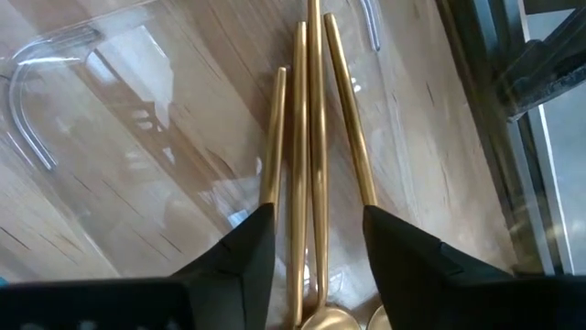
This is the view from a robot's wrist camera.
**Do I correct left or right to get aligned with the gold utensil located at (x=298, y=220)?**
Left.

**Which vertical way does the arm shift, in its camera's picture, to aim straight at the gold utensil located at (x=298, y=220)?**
Down.

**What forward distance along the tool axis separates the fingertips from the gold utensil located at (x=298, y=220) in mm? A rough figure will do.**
Approx. 26 millimetres.

